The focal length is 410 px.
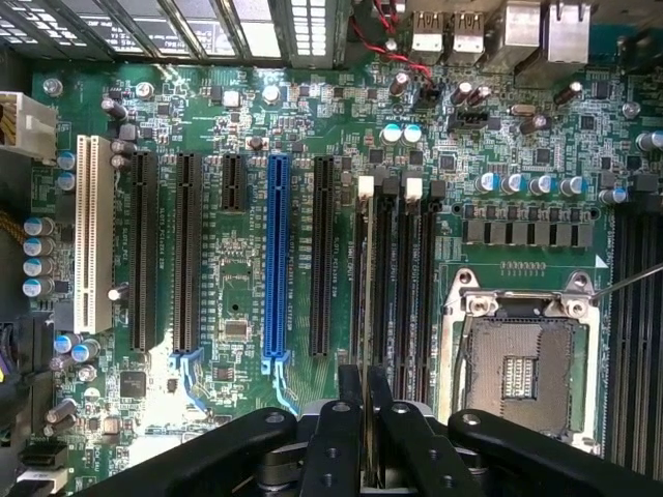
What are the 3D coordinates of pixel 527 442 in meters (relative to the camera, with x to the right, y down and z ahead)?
(0.044, 0.042, 0.090)

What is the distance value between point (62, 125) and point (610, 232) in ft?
0.858

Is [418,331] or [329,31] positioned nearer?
[329,31]

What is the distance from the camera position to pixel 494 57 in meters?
0.175

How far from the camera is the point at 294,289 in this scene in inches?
7.51

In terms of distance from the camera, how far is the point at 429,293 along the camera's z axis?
7.41 inches

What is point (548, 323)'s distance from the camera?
0.627 ft

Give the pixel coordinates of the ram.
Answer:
(363, 300)

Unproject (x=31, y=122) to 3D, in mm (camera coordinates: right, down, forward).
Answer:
(-122, -53, 165)

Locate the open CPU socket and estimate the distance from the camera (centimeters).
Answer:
[523, 374], 19.2 centimeters

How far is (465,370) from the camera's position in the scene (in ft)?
0.626

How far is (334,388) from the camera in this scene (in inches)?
7.53

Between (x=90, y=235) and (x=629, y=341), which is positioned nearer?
(x=90, y=235)

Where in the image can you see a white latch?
(365, 186)

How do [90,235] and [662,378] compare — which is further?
[662,378]

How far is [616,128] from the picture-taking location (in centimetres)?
19.2

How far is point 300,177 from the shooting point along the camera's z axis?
0.621 feet

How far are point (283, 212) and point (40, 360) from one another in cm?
12.5

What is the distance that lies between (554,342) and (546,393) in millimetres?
25

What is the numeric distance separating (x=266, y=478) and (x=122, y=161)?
0.472ft
